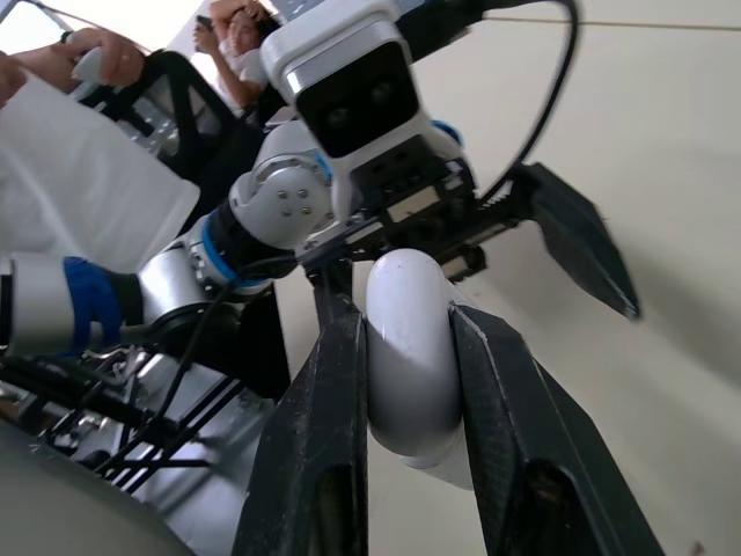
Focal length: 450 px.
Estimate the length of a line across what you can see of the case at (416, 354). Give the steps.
True span ≈ 4.6 cm
Endpoints: (415, 250), (419, 469)
Apparent span = sqrt((419 - 415)^2 + (469 - 250)^2) = 219 px
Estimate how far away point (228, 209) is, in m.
0.29
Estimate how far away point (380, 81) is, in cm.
14.9
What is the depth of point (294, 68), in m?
0.14
